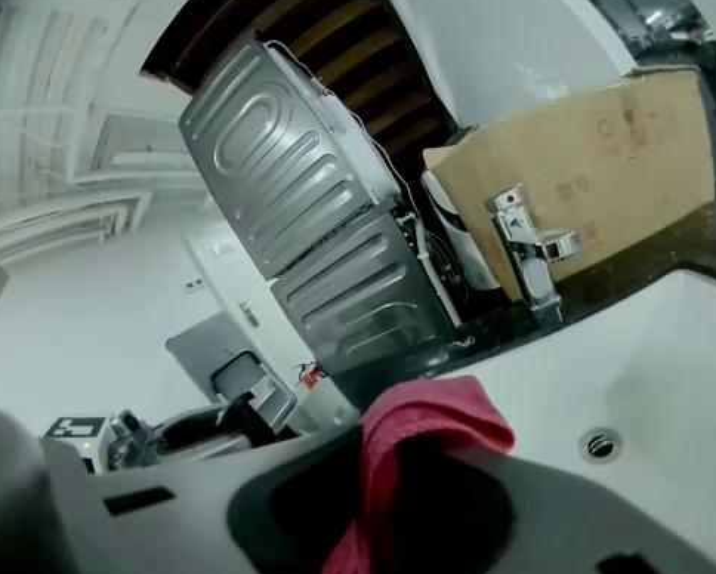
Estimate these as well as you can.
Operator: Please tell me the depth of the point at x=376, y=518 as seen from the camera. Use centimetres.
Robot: Roughly 6.9 cm
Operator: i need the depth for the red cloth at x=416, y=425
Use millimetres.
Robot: Roughly 73 mm
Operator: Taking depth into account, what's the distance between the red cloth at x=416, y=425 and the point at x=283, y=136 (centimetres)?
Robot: Roughly 78.8 cm
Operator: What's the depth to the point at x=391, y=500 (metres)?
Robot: Roughly 0.073 m
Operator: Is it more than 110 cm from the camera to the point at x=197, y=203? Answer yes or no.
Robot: Yes
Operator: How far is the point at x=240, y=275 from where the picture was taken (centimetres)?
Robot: Roughly 246.2 cm
